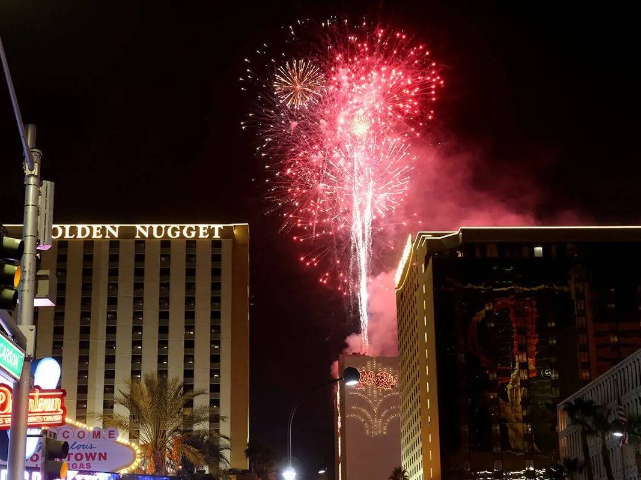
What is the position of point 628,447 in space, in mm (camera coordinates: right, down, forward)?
(22745, 15347, 68554)

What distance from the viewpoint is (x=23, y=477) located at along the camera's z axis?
1510 centimetres

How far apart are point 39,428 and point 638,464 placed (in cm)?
5540

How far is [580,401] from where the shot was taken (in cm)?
7364

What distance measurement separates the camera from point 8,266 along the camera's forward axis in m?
13.3

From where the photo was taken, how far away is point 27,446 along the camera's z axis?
1968 cm

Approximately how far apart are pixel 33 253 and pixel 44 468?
3.61 meters

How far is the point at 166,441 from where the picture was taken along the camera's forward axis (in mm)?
54394

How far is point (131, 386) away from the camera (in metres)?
56.5

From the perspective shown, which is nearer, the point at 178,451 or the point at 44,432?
the point at 44,432

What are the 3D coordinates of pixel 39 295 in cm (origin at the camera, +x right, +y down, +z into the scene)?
(-485, 96, 1611)

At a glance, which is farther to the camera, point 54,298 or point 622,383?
point 622,383

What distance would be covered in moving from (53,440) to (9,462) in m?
1.12

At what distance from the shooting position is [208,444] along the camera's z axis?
62568mm

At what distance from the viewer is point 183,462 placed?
58453 mm

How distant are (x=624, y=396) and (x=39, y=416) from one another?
58.7m

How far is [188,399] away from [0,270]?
46369 millimetres

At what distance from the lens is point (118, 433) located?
32751 mm

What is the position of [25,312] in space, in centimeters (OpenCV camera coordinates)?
(-497, 123, 1571)

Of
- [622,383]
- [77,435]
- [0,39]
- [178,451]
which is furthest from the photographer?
[622,383]

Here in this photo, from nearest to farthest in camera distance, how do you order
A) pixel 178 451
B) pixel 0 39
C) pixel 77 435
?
pixel 0 39, pixel 77 435, pixel 178 451

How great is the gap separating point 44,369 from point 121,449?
1160 centimetres

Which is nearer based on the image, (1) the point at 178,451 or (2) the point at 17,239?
(2) the point at 17,239
